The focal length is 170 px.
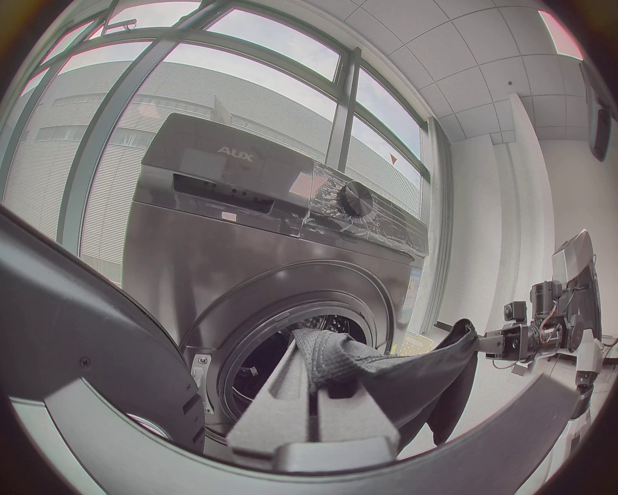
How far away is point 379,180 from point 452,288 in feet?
5.790

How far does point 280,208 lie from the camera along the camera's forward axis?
204 millimetres

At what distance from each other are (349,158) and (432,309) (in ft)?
6.418

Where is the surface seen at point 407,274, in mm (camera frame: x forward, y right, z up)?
(357, 232, -65)

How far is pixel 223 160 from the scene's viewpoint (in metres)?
0.166

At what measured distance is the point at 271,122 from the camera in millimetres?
943

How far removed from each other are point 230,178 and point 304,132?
116.0 centimetres

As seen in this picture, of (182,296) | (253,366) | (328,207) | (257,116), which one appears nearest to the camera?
(182,296)

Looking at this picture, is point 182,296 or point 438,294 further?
point 438,294

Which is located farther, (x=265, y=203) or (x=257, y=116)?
(x=257, y=116)

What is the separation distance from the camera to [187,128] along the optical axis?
145 millimetres

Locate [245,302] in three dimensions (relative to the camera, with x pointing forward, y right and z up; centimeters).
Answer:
(20.2, -8.3, -7.2)

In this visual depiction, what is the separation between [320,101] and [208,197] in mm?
1452

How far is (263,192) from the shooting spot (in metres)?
0.187

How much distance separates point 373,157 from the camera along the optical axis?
1.353m

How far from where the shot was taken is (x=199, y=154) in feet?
0.501

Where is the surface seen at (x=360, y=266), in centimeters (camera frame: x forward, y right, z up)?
(28.2, 8.9, -3.3)

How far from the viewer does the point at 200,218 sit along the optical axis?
16.7cm

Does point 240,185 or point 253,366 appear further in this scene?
point 253,366

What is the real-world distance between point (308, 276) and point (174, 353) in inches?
7.37

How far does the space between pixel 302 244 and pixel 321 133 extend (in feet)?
4.076

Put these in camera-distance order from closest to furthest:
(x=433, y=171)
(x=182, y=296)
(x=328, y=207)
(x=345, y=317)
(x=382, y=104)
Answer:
(x=182, y=296) → (x=328, y=207) → (x=345, y=317) → (x=382, y=104) → (x=433, y=171)

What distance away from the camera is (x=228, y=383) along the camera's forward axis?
19.1 centimetres
